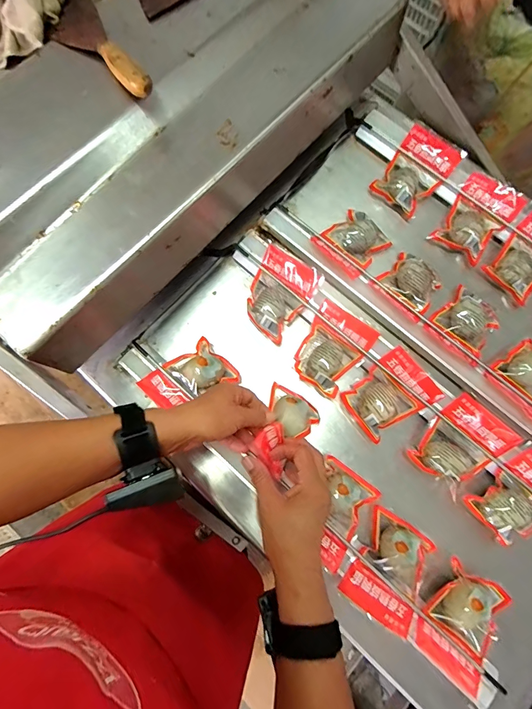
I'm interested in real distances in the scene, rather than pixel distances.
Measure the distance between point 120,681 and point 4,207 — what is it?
0.437 meters

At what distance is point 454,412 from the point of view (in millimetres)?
472

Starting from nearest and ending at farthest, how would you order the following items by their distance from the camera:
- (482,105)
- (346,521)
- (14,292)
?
1. (14,292)
2. (346,521)
3. (482,105)

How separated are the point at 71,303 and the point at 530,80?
0.763 m

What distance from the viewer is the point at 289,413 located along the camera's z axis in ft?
1.536

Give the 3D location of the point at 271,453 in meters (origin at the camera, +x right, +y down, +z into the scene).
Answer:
(0.007, 0.115, 0.427)

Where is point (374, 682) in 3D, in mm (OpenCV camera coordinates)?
(282, 853, 951)

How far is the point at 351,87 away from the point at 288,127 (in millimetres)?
146

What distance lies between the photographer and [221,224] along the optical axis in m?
0.493

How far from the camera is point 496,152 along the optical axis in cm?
69.8

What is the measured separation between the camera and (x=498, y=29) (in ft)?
1.825

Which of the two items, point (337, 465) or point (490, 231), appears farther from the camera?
point (490, 231)

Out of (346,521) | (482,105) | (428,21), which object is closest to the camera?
(346,521)

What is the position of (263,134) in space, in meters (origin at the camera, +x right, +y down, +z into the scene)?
(-0.003, -0.262, 0.437)

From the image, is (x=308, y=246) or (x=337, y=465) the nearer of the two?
(x=337, y=465)

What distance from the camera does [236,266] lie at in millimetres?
552

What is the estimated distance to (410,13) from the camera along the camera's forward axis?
900mm

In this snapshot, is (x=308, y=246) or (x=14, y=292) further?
(x=308, y=246)

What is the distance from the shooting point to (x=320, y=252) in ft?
1.721

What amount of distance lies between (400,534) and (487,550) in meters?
0.141

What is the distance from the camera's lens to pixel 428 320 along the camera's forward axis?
51.3 centimetres

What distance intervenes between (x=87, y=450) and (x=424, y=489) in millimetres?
426

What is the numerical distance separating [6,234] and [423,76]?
62.8 cm
